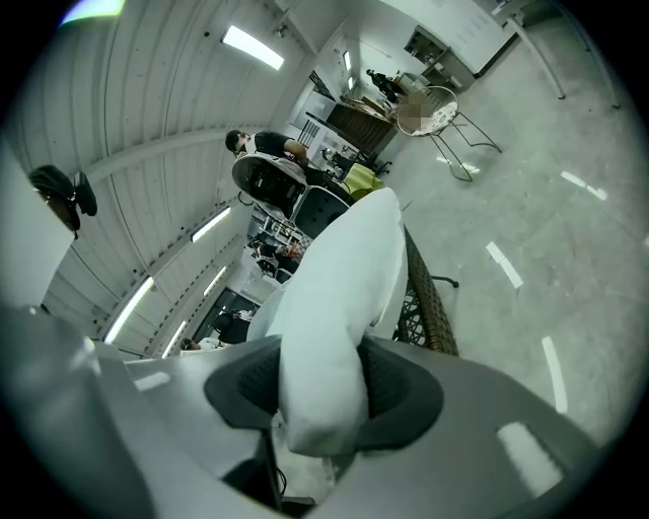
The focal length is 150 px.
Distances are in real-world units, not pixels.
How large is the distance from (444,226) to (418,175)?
1.103 meters

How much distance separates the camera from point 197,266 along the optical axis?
351.6 cm

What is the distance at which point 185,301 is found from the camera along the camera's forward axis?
334.6cm

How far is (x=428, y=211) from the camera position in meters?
1.205

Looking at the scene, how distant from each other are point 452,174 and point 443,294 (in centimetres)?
115.7

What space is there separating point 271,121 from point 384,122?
12.439ft

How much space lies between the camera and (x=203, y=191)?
2368 millimetres

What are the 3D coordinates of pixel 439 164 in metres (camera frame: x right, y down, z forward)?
(1.307, -1.060, 1.302)

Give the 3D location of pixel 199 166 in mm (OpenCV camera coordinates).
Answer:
(-2050, -1545, 1905)

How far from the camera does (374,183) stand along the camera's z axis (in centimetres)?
199.9

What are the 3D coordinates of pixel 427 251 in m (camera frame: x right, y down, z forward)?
(0.791, -0.057, 1.026)

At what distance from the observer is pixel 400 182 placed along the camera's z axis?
2.021 m

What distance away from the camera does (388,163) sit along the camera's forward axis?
2.873m

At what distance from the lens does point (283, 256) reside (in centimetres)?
285.8

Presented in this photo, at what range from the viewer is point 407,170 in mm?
1994
